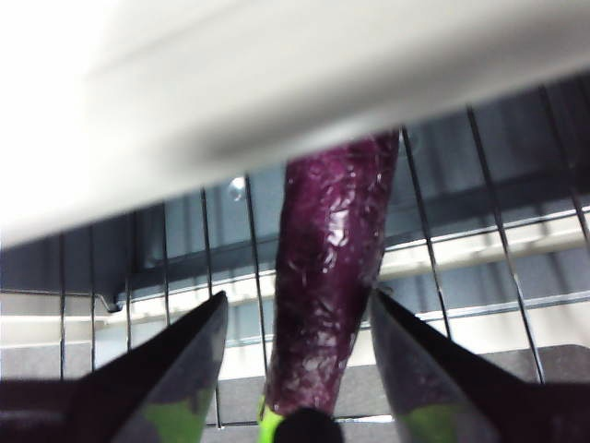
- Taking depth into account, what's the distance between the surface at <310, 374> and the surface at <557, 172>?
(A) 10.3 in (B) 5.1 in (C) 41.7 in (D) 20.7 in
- B
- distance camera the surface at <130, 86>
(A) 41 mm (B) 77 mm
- B
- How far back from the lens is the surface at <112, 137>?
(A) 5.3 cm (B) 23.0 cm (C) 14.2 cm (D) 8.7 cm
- D
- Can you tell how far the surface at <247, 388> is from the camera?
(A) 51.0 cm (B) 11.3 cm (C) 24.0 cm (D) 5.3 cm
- C
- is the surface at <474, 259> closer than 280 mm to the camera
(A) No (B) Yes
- B
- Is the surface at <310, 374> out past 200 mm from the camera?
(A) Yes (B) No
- B
